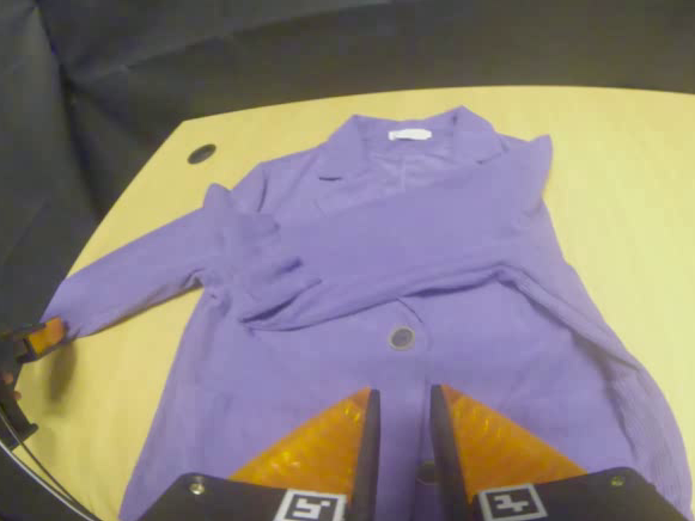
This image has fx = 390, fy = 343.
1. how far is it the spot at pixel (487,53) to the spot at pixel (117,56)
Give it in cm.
I get 70 cm.
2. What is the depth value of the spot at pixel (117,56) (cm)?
It's about 56 cm away.
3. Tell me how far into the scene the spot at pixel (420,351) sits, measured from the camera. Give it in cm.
Maybe 27 cm.
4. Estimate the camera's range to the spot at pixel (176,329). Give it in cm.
36 cm or so.
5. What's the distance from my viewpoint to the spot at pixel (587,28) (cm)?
Maybe 38 cm.
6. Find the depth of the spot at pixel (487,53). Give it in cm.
It's roughly 47 cm from the lens.
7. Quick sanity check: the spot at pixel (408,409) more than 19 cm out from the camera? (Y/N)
Y
